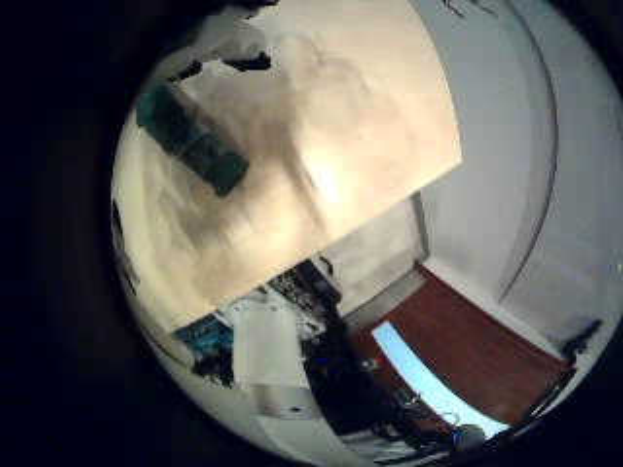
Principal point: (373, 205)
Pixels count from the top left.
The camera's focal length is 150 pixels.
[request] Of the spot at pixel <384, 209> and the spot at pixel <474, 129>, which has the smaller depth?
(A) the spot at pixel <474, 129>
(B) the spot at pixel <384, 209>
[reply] B
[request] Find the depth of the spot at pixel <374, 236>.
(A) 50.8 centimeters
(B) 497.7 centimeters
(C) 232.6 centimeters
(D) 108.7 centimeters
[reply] D
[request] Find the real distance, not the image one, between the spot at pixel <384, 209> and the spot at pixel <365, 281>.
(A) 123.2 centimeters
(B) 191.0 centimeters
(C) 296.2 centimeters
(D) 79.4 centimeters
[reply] A
